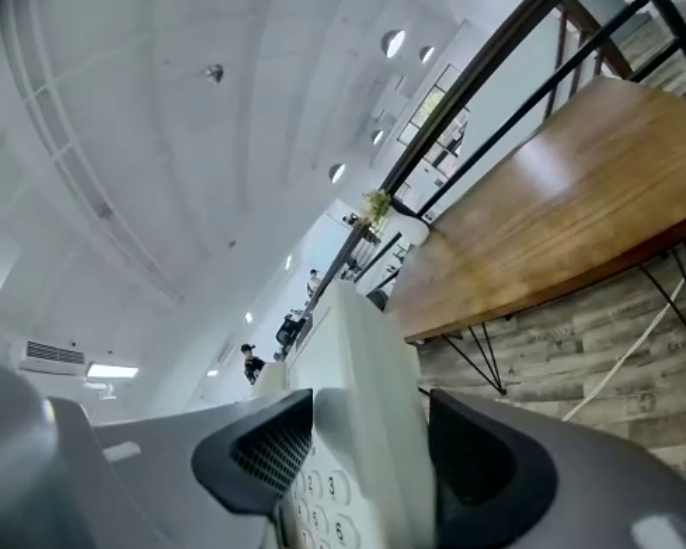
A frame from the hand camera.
Which is at less depth: the spot at [366, 103] or the spot at [407, 275]? -> The spot at [407, 275] is closer.
How far is the spot at [205, 142] from the spot at [313, 169], in m? -> I get 3.0 metres.
Judging from the image, how far is the spot at [355, 106] from the spot at [407, 275], in m? -> I get 5.9 metres.
I'd like the distance from the camera to the spot at [313, 169]. Give it in m. -> I'd estimate 5.5 metres.
From where this photo was taken, how far away is the spot at [205, 142], in m? -> I'd estimate 2.9 metres.
From this vantage point, how far off is the spot at [355, 106], in m? -> The depth is 4.8 metres.
What's the camera depth reading for the spot at [305, 226], in m? -> 5.8 metres.
What's the depth of the spot at [501, 391] in this frame, in m? -> Approximately 0.8 metres.
